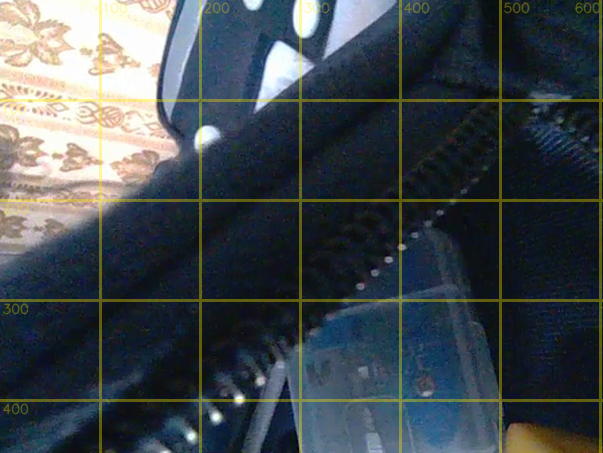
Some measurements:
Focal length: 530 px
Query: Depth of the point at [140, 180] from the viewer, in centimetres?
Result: The camera is 60.7 centimeters from the point at [140, 180].
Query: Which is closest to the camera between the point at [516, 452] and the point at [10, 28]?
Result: The nearer one is the point at [516, 452].
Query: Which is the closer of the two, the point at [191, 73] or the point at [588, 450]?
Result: I'd say the point at [588, 450].
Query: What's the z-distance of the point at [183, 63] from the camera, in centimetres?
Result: Maybe 26.4 centimeters.
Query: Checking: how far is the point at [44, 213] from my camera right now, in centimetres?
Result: Approximately 62.3 centimeters.
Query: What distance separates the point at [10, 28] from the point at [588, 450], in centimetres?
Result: Roughly 47.3 centimeters.
